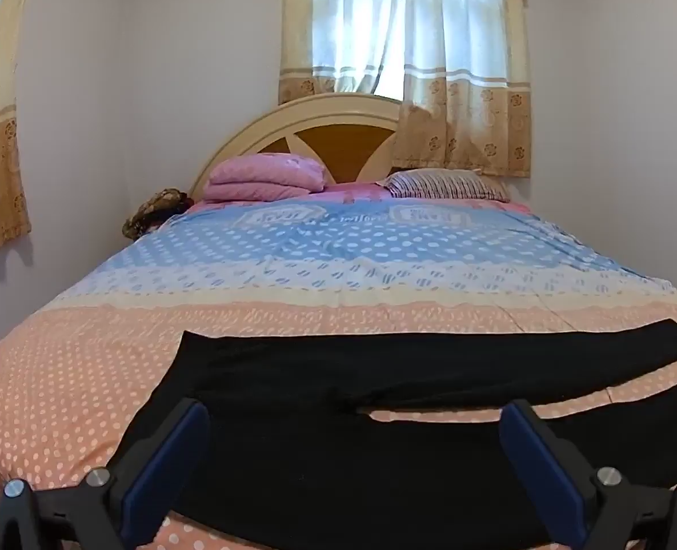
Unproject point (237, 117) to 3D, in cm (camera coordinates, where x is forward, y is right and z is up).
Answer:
(189.0, -60.5, 95.2)

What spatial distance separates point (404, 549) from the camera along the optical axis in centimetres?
19.9

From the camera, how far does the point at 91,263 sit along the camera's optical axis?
167.0 cm

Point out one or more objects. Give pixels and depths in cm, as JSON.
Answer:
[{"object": "bed", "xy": [77, 368], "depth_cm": 41.3}, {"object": "striped pillow", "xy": [441, 183], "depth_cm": 162.3}]

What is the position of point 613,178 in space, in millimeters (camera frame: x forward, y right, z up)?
(1580, 1652, 629)

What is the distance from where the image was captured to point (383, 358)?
1.375 ft

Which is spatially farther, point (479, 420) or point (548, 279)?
point (548, 279)

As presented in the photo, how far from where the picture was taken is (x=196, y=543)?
0.209 m

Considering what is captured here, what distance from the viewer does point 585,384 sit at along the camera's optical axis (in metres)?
0.326

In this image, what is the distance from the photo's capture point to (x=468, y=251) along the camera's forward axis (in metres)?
0.857

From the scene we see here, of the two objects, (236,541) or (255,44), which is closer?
(236,541)

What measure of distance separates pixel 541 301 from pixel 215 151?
75.84 inches

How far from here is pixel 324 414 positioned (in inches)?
12.91

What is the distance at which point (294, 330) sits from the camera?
52.5 centimetres

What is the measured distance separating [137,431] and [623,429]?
1.724 ft

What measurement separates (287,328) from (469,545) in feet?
1.313

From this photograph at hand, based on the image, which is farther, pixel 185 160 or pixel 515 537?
pixel 185 160

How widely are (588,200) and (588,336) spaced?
6.698 ft
